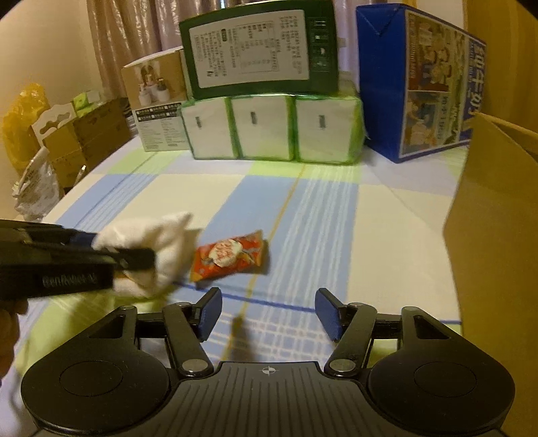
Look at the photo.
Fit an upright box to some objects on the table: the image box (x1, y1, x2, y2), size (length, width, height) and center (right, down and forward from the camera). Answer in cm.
- red snack packet: [190, 230, 265, 282], [6.6, 2.8, 1.9], [-3.5, 3.4, 20.8] cm

